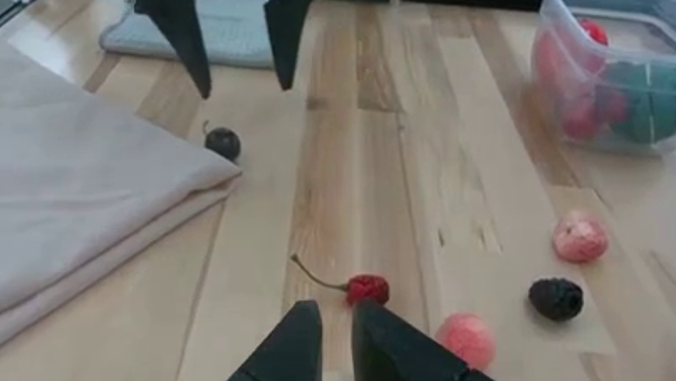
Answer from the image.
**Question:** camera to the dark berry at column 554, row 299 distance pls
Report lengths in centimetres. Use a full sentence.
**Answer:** The camera's distance to the dark berry at column 554, row 299 comes out to 28.2 cm.

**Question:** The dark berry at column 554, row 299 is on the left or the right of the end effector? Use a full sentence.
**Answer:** For alignment with the dark berry at column 554, row 299, the direction of travel is right.

